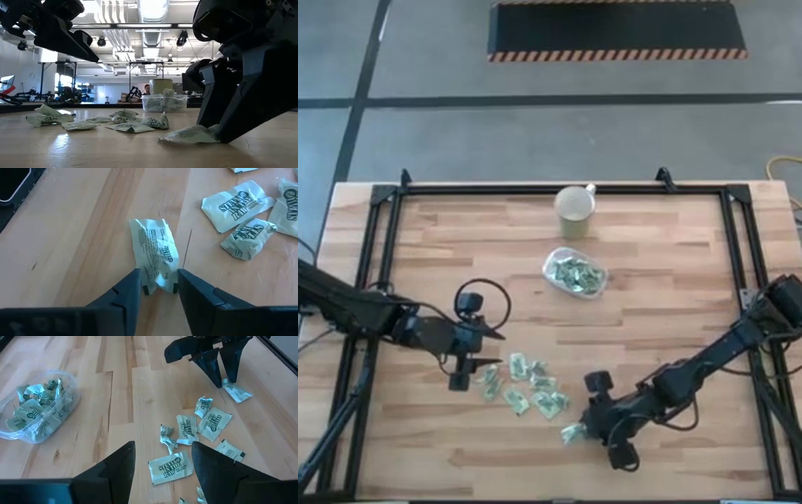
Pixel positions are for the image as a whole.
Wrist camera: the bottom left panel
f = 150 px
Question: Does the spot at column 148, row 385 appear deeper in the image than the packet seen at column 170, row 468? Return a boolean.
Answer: true

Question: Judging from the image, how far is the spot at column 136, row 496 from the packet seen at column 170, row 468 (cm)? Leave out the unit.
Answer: 5.7

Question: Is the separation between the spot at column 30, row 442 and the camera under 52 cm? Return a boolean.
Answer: true

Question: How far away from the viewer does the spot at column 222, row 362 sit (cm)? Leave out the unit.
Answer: 32.9

